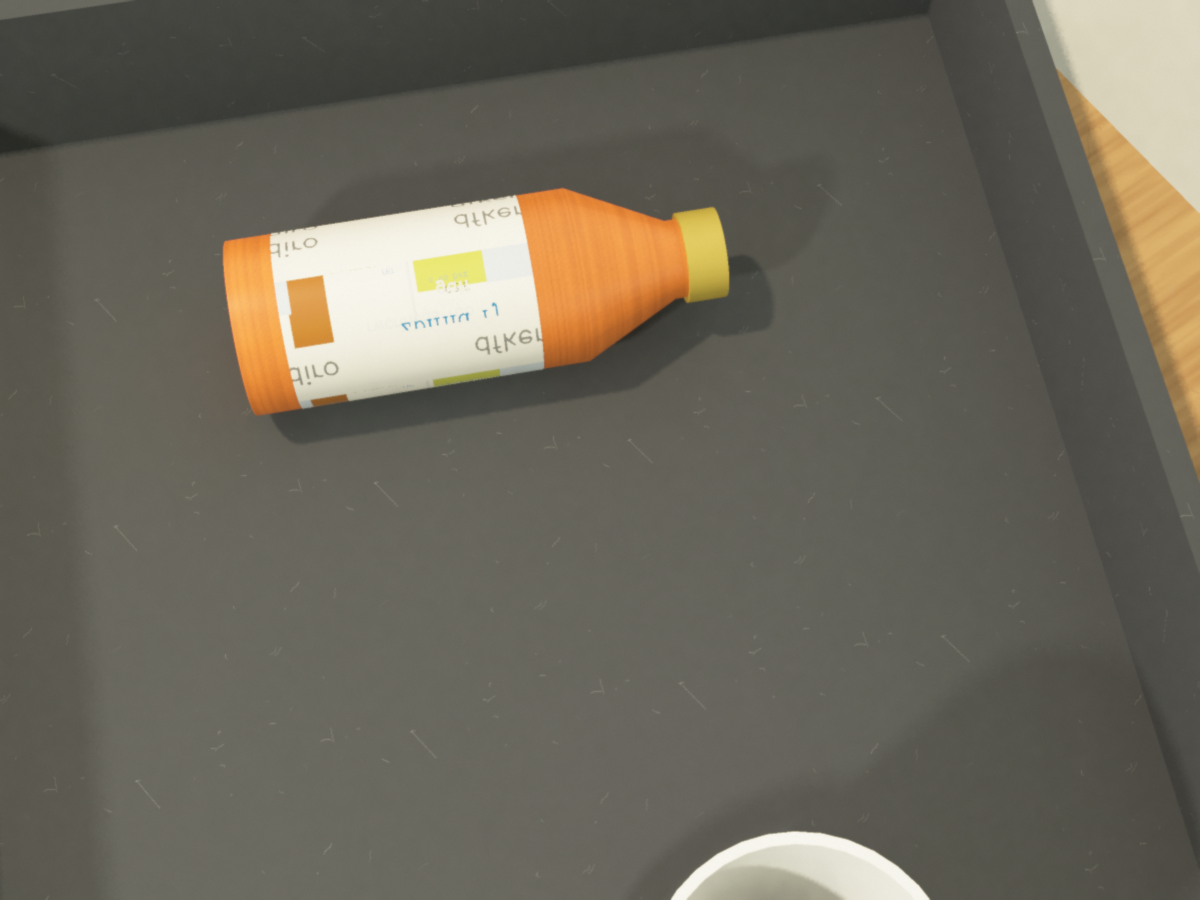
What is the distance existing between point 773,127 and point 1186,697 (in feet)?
0.823

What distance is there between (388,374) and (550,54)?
0.153 meters

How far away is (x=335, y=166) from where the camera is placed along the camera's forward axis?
64.6cm

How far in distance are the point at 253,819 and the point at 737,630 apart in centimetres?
16.2

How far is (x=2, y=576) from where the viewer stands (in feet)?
1.913

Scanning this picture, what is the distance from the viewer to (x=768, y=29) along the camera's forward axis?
26.22 inches

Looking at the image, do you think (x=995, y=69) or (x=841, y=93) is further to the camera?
(x=841, y=93)

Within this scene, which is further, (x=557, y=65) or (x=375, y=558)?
(x=557, y=65)

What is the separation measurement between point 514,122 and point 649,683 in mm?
216

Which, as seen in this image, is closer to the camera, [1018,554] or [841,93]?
[1018,554]

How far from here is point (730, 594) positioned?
1.909ft

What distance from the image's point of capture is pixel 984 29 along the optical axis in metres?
0.614

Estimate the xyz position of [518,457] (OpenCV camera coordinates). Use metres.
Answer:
(-0.027, 0.002, 0.601)

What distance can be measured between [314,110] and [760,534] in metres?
0.227

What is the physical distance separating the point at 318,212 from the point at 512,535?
0.464 ft

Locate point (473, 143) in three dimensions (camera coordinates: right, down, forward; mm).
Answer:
(-46, -111, 651)

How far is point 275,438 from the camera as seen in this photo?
1.979ft

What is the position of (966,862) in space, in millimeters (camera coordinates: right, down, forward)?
(111, 125, 548)

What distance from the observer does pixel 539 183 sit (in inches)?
25.35

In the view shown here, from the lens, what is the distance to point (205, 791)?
0.555 metres

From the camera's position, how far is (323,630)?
1.891 ft
